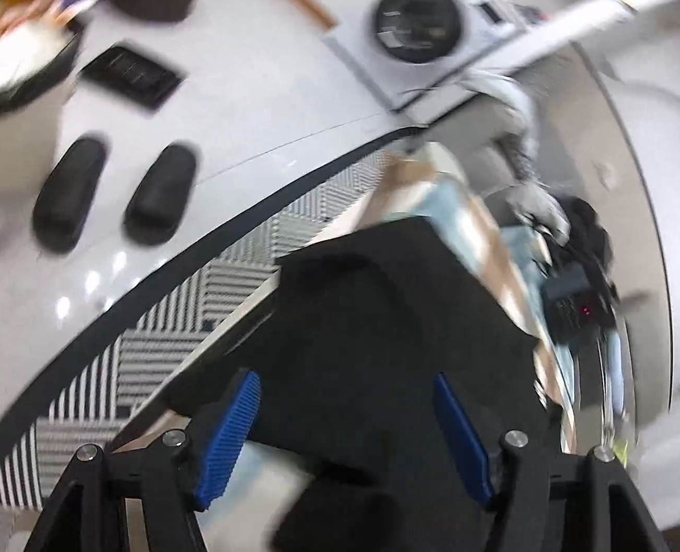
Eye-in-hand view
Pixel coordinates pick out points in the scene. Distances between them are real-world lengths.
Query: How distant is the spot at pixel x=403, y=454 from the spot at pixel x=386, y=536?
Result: Just about 51 mm.
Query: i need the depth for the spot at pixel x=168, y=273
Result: The camera is 587 mm from the spot at pixel x=168, y=273.
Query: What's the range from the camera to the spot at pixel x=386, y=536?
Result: 133 mm or so.
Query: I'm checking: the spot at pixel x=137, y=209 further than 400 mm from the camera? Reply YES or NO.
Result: YES
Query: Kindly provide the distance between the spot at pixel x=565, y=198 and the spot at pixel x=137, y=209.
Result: 2307 mm or so.
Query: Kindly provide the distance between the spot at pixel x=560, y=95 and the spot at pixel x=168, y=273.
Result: roughly 2401 mm
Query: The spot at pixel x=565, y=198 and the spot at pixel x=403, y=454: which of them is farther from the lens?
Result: The spot at pixel x=565, y=198 is further away.
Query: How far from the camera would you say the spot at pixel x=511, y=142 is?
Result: I'd estimate 1388 mm.
